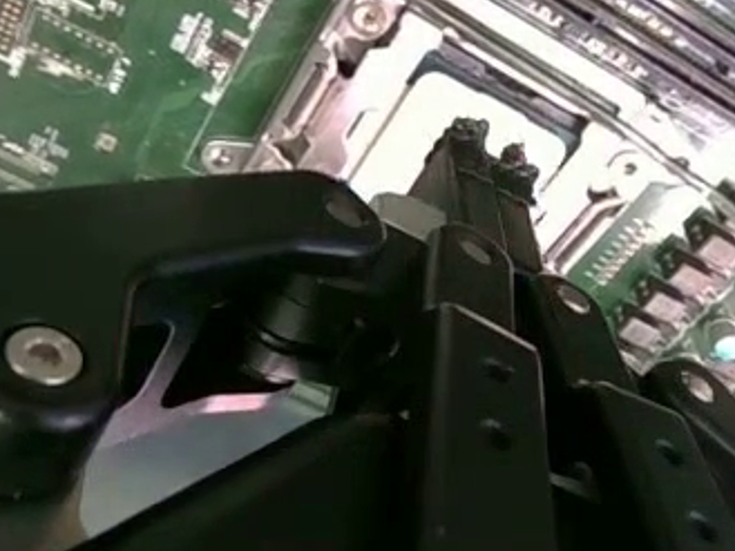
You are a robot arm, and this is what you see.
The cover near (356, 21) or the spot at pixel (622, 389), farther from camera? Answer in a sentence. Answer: The cover near (356, 21) sits farther back.
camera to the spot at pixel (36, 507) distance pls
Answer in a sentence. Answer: The camera is 7.4 centimetres from the spot at pixel (36, 507).
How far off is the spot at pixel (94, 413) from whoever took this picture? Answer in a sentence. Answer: It's about 7.2 centimetres away.
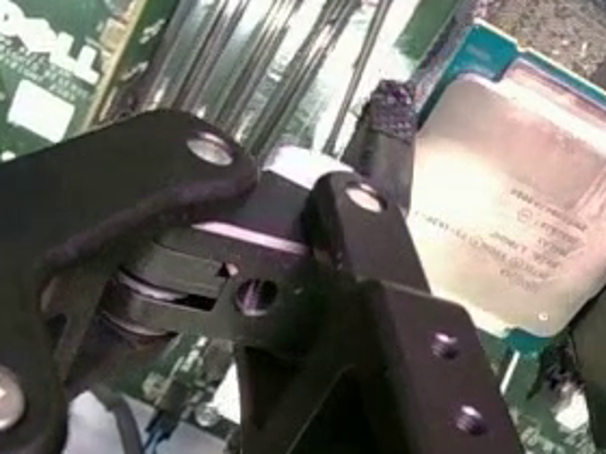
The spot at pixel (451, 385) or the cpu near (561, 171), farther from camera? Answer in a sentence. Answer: The cpu near (561, 171) sits farther back.
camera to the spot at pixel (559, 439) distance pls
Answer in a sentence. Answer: The camera is 24.5 centimetres from the spot at pixel (559, 439).
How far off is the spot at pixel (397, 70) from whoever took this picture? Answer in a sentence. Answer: It's about 19.3 centimetres away.
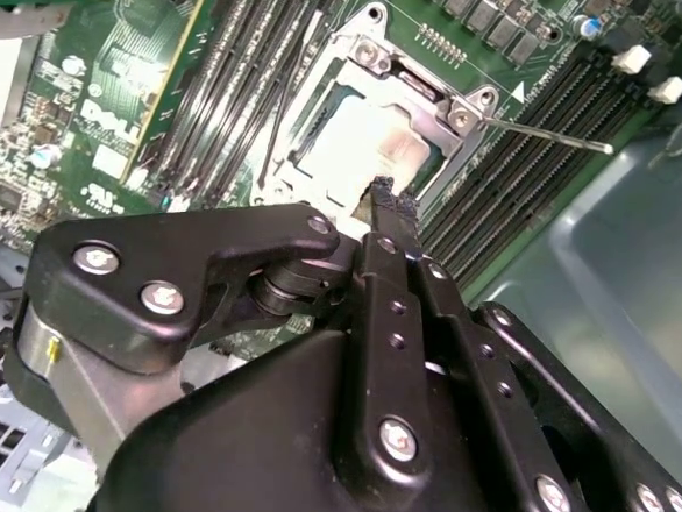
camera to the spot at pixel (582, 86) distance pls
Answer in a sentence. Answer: The camera is 18.0 centimetres from the spot at pixel (582, 86).
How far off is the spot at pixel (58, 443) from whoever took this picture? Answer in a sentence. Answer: It's about 20.2 centimetres away.
